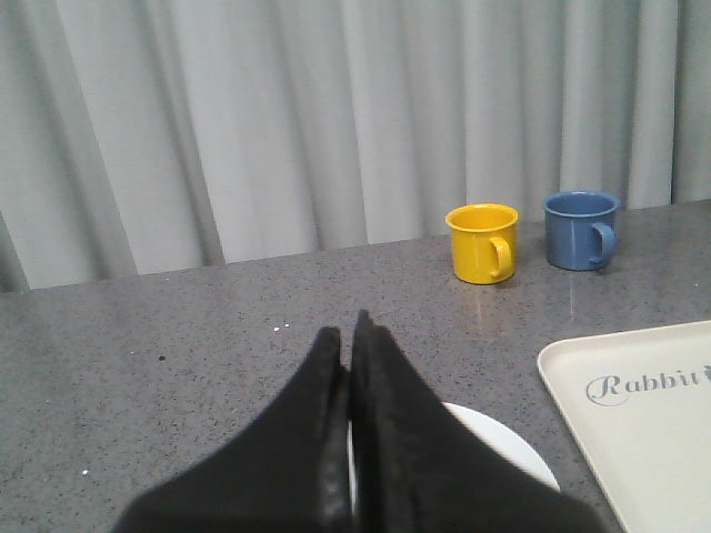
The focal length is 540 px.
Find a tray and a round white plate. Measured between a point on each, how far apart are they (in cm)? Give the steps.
Tray: pixel (630, 391), depth ~ 40.8 cm
Round white plate: pixel (490, 430), depth ~ 37.1 cm
Offset across the image ~ 11.4 cm
Depth offset = 40.8 - 37.1 = 3.7 cm
Total distance = sqrt(offset across the image**2 + depth offset**2) = sqrt(11.4**2 + 3.7**2) = 12.0 cm
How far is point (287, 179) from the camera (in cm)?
69.5
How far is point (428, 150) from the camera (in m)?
0.699
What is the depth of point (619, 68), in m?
0.665
